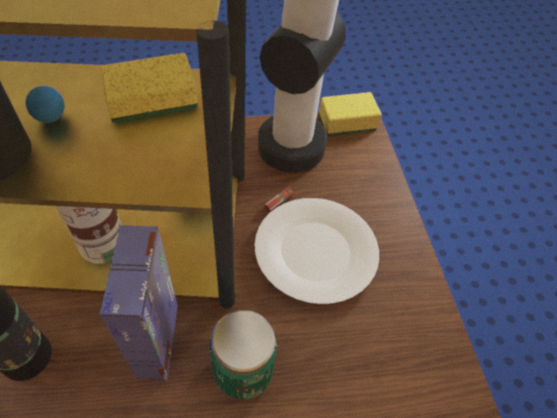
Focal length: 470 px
Of the ball located at 45,104 and the battery located at 278,199, the one farther from the camera is the battery.
From the viewpoint of this photo, the sponge located at 148,87 is 507 mm away.
The camera sees the surface at 20,187 at a depth of 455 mm.
The estimated depth of the surface at 98,397 from the camera is 531 mm.
Seen from the camera, the surface at 358,108 lies at a depth of 800 mm.
